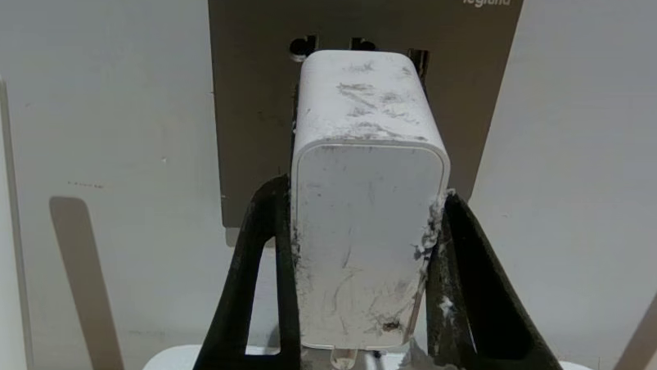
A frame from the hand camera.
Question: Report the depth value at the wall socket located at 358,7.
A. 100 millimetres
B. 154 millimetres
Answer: B. 154 millimetres

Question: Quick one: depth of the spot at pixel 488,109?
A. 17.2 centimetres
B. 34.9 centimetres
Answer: A. 17.2 centimetres

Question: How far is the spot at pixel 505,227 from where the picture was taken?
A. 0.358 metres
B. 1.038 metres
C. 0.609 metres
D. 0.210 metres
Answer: D. 0.210 metres

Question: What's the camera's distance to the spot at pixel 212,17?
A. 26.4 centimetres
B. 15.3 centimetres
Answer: B. 15.3 centimetres

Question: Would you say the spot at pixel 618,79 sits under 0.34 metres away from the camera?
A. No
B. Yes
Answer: B. Yes

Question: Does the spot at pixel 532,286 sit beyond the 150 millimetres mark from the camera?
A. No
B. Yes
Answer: B. Yes

